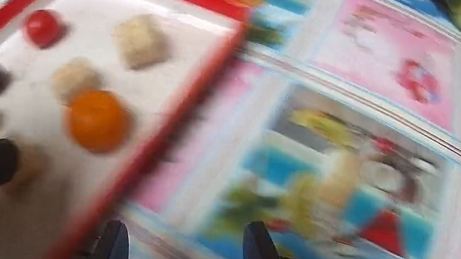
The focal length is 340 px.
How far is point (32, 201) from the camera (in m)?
0.181
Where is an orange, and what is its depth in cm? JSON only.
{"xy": [99, 119], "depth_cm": 17.8}
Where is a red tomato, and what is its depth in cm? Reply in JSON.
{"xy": [43, 26], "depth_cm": 23.9}
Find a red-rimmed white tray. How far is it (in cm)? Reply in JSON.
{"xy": [28, 235], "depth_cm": 17.0}
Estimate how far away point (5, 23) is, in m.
0.264
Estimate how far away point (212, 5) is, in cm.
23.9
